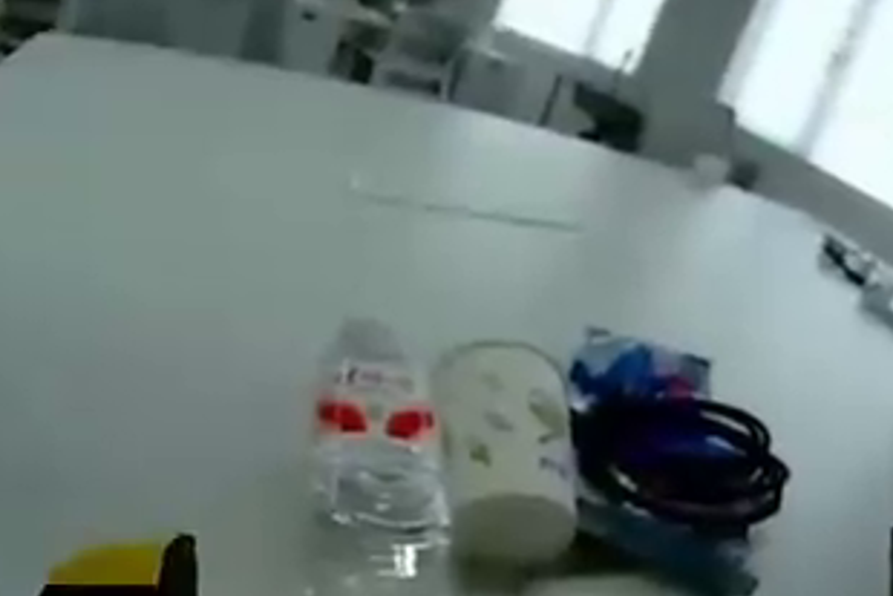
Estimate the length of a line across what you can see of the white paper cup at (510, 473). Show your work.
Physical size ≈ 9.7 cm
Opposite edges: (493, 341), (522, 567)
Size in the image = sqrt((522 - 493)^2 + (567 - 341)^2) = 228 px
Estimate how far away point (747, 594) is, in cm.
24.9
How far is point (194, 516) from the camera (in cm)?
19.7
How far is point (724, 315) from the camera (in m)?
0.64
